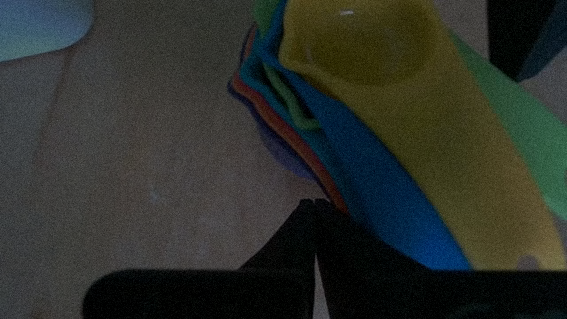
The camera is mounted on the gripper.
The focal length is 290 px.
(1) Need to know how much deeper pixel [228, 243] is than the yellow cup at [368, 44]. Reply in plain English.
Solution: Approximately 1.6 inches.
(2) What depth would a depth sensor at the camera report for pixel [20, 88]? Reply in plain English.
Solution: 6.7 inches or so.
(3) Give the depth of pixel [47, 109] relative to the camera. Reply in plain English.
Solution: Around 6.6 inches.
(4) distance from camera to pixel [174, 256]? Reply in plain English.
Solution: The depth is 5.7 inches.
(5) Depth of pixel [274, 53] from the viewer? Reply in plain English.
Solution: Its depth is about 4.0 inches.
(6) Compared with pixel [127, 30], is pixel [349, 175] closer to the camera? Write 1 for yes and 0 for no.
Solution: 1
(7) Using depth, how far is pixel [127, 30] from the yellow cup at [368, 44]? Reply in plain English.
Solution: The distance is about 6.3 inches.
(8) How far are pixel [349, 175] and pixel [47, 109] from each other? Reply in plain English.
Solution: approx 7.1 inches
